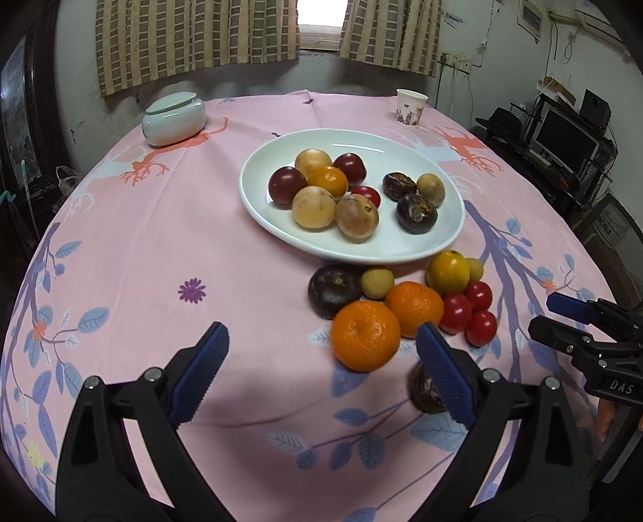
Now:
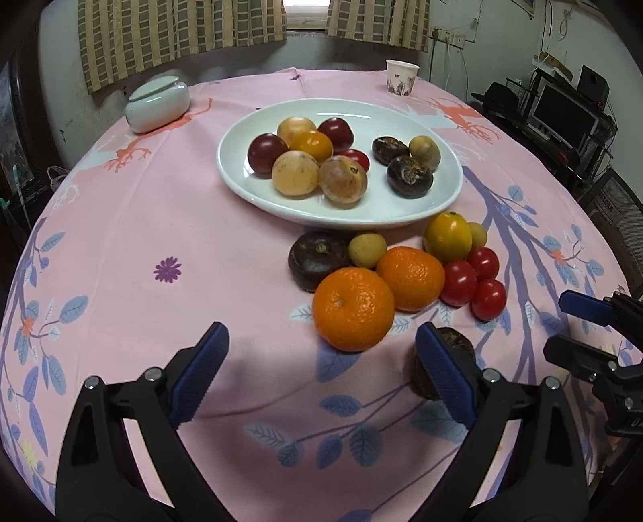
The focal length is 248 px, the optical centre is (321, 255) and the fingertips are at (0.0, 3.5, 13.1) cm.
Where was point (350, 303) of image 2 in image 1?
[365, 331]
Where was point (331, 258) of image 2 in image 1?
[347, 291]
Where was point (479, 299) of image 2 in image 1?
[473, 327]
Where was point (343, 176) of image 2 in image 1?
[358, 215]
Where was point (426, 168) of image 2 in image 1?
[432, 206]
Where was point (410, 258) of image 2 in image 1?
[416, 293]
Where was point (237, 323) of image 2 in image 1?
[259, 344]
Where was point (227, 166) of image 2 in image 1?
[249, 195]
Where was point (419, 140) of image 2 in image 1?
[427, 178]
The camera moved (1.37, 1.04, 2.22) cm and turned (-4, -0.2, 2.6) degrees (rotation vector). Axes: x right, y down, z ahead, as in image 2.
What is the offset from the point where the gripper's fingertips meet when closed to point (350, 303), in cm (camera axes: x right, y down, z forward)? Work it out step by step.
In image 1: (365, 331)
Lens distortion: too large to triangulate
Depth: about 12.1 cm
Right of the camera = (x - centre x) * depth / focal length = (350 - 321) * 12.1 / 248 = 1.4 cm
Down from the camera = (y - centre y) * depth / focal length = (303 - 255) * 12.1 / 248 = 2.3 cm
Offset = (right, down, depth) - fingertips = (1.4, 2.3, 12.1) - (0.0, 3.5, 13.1) = (1.4, -1.2, -1.0) cm
Between the fingers? maybe
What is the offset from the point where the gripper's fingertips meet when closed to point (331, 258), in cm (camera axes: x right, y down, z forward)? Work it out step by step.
In image 1: (347, 291)
Lens distortion: small
Without the rotation = (347, 291) rotated by (4, 0.2, -2.6) degrees = (349, 272)
Disparity in x = 349 - 331 = 18 px
Pixels from centre = 349 - 321 = 28 px
Depth = (focal length * move right - pixels from centre * move ahead) / disparity = (248 * 1.37 - 28 * 2.22) / 18 = (339.76 - 62.16) / 18 = 277.6 / 18 = 15.4 cm
Right of the camera = (x - centre x) * depth / focal length = (331 - 321) * 15.4 / 248 = 0.6 cm
Down from the camera = (y - centre y) * depth / focal length = (258 - 255) * 15.4 / 248 = 0.2 cm
Offset = (right, down, depth) - fingertips = (0.6, 0.2, 15.4) - (0.0, 3.5, 13.1) = (0.6, -3.3, 2.3) cm
Between the fingers? no
